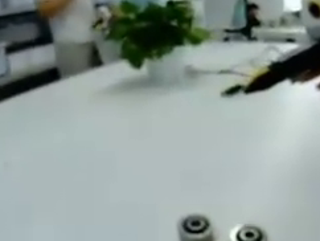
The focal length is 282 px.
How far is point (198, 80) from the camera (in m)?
0.991
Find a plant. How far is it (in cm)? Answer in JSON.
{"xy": [155, 33], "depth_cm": 89.4}
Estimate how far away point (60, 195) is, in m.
0.413
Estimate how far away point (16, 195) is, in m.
0.414
